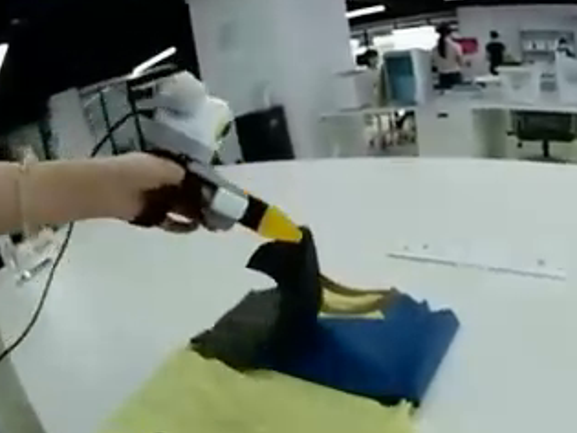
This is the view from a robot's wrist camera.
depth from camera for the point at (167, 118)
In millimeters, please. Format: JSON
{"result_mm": 351}

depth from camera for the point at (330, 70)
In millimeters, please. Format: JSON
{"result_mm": 3326}

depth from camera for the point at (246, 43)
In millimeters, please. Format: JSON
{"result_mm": 3063}

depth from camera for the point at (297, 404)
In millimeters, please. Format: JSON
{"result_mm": 380}

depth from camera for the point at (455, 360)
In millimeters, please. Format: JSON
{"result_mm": 375}

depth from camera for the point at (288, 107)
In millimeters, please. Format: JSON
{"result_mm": 3073}

